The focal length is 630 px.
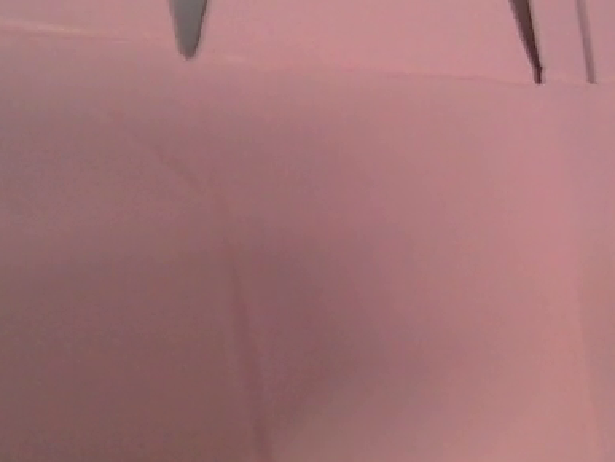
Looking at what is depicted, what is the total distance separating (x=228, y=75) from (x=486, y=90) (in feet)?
0.258

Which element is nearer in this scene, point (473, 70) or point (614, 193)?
point (473, 70)

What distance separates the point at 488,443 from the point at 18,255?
0.116 metres

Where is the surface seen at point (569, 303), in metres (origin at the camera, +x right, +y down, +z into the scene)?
(0.077, 0.021, 0.179)

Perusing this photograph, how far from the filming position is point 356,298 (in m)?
0.135

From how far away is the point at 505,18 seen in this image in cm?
18.1

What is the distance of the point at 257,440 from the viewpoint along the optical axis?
0.115m

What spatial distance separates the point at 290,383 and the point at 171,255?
0.113 feet

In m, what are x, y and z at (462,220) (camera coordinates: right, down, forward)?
(0.040, -0.003, 0.157)

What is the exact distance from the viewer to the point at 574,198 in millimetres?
187

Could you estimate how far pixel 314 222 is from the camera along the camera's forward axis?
0.131m

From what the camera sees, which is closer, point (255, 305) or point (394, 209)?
point (255, 305)

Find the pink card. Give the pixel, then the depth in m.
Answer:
(354, 293), 0.135 m

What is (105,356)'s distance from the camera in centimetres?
10.2

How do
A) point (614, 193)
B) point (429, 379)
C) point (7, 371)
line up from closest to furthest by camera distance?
point (7, 371), point (429, 379), point (614, 193)

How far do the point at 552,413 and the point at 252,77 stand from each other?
0.121 m

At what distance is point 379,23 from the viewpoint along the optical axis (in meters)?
0.152

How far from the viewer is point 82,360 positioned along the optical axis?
0.327 feet
